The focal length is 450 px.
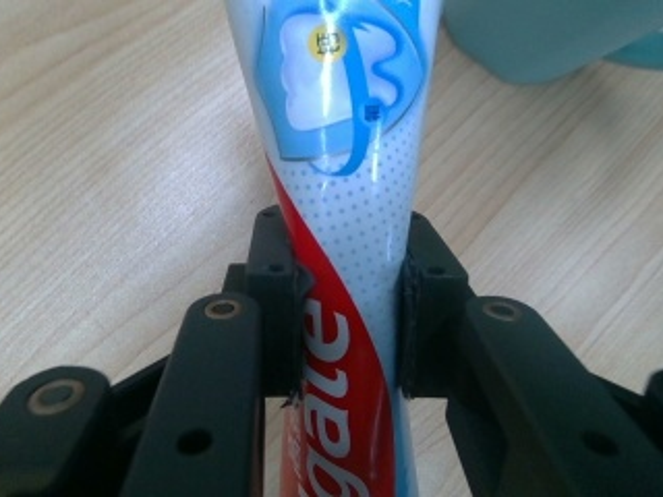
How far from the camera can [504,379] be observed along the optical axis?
62 mm

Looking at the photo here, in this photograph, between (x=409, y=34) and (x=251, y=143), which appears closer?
(x=409, y=34)

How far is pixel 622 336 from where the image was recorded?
20.5cm

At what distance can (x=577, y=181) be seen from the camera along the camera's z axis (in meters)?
0.205

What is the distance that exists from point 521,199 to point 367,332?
0.472 ft

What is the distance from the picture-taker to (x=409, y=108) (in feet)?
0.255

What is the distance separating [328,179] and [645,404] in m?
0.057

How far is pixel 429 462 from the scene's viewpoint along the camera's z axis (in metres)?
0.187

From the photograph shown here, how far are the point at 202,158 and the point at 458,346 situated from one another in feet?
0.444

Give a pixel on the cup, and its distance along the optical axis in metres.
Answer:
(543, 40), 0.163 metres

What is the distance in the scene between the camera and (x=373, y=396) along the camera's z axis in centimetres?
8.6

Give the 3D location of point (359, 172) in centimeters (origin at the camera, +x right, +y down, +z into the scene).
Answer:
(0.5, -1.3, 7.7)

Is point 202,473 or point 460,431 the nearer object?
point 202,473

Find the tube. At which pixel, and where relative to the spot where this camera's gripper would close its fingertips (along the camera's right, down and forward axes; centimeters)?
[340, 156], offset (-0.3, -1.8, -3.6)

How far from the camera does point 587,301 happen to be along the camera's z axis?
203 millimetres

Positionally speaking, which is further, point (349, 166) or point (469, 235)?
point (469, 235)

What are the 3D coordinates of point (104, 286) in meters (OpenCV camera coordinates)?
(-0.088, 0.015, 0.170)

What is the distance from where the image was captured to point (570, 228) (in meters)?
0.204
